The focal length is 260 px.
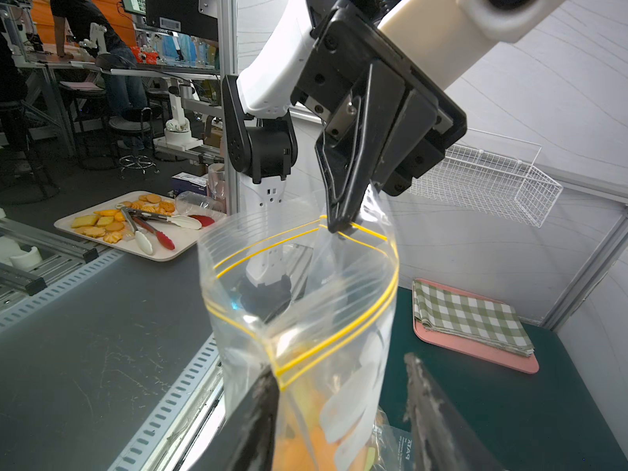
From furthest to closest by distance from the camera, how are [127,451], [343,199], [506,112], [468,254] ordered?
[468,254] → [506,112] → [127,451] → [343,199]

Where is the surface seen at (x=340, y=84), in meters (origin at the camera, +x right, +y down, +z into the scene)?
(0.018, -0.088, 0.163)

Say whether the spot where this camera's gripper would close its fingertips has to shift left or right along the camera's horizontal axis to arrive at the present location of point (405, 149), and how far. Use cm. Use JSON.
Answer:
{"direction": "right", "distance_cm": 4.0}

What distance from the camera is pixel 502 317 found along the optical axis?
727 mm

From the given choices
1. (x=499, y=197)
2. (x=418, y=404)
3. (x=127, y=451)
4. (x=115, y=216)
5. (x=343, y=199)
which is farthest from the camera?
(x=115, y=216)

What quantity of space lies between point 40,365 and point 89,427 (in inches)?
6.19

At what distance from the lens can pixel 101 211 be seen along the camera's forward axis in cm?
85.2

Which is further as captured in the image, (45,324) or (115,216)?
(115,216)

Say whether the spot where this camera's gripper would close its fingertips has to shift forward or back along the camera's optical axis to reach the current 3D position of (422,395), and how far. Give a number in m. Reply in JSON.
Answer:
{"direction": "back", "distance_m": 0.019}

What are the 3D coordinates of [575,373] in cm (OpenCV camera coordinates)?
(67.4, 33.3, 62.2)

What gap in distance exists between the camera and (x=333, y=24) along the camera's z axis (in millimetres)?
139

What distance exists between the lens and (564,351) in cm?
67.5

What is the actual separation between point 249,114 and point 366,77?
241 mm

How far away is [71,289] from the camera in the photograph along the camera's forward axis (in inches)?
25.28

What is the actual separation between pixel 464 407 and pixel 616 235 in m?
0.560

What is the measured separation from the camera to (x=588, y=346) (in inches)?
24.69

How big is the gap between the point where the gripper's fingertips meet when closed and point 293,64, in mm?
266

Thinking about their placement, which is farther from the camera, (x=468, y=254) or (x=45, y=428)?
(x=468, y=254)

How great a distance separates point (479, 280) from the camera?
29.72 inches

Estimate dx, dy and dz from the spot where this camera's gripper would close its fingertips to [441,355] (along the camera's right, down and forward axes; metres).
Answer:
(0.300, 0.222, 0.522)

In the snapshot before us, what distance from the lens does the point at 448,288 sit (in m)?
0.788

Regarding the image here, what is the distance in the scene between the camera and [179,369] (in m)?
0.528

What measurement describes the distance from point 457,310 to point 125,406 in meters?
0.767

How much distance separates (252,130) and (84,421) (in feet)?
1.596

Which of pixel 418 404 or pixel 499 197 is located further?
pixel 499 197

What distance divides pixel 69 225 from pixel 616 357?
4.658 feet

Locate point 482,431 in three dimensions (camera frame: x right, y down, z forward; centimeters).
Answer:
(32.8, 35.6, 49.0)
